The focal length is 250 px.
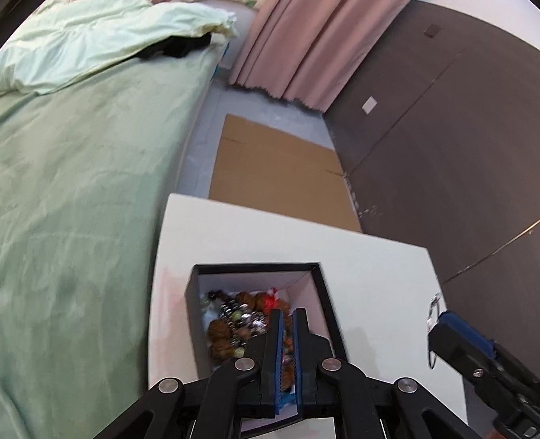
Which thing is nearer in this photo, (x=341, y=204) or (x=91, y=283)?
(x=91, y=283)

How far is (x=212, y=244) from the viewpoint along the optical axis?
237 millimetres

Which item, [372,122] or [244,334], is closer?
[244,334]

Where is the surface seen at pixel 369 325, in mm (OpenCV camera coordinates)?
(118, 123, 255)

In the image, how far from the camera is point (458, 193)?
65.3 cm

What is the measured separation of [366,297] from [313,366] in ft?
0.775

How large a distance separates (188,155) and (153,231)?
78.4 centimetres

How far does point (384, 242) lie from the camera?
1.168ft

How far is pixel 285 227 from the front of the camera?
290mm

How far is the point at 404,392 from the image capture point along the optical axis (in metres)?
0.053

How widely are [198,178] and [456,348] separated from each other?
2.971 ft

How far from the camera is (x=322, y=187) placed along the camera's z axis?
115.5cm

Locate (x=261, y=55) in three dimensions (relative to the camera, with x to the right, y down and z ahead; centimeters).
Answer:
(-6.6, -98.6, 123.1)

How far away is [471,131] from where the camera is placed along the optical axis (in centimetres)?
61.4

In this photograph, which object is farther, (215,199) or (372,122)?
(372,122)

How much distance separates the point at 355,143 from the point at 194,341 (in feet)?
4.352

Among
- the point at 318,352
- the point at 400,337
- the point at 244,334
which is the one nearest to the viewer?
the point at 318,352

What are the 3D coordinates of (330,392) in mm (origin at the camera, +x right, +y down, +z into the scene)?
(19, 54, 62)

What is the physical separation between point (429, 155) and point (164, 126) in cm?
91.1

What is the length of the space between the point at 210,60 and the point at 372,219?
90.0 cm

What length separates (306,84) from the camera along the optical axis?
142.7cm

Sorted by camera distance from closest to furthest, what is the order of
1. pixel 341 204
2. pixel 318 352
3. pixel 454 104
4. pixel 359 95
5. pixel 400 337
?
pixel 318 352 → pixel 400 337 → pixel 454 104 → pixel 341 204 → pixel 359 95

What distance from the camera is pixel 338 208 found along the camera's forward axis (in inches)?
43.57
